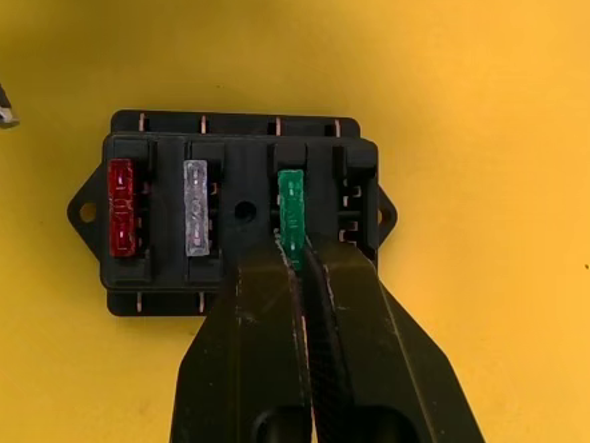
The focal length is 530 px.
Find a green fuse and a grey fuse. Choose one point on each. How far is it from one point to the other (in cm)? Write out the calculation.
Green fuse: pixel (290, 216), depth ≈ 11.2 cm
Grey fuse: pixel (198, 208), depth ≈ 11.2 cm
Gap in the image plane ≈ 2.0 cm
Depth gap = 11.2 - 11.2 = 0.0 cm
Total distance = √(gap in the image plane² + depth gap²) = √(2.0² + 0.0²) = 2.0 cm
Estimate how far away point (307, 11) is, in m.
0.145
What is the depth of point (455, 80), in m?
0.147
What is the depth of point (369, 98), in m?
0.145
